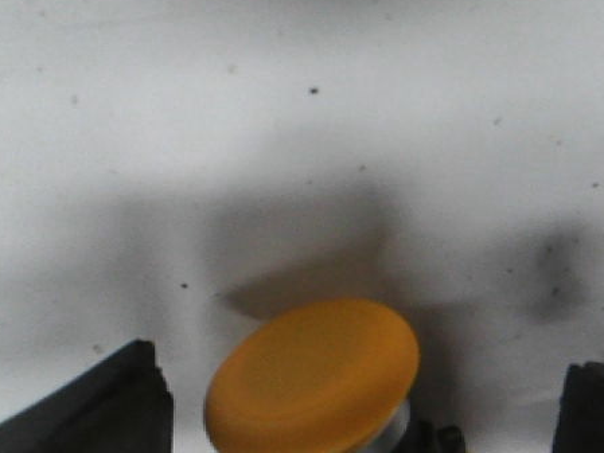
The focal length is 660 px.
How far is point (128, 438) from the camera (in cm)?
9.7
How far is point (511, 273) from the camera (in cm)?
13.0
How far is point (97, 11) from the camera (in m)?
0.107
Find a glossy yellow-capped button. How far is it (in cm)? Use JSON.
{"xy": [319, 378], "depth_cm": 10.7}
